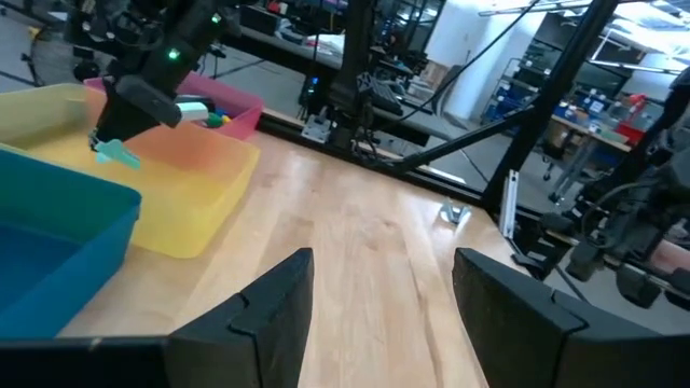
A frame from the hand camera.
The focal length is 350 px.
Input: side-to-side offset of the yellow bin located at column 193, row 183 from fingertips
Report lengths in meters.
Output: I'd say 0.215 meters left.
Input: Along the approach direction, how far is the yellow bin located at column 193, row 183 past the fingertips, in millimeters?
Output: Looks like 341 millimeters.
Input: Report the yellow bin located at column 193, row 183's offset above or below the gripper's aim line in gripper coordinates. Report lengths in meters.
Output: The gripper should go 0.084 meters down.
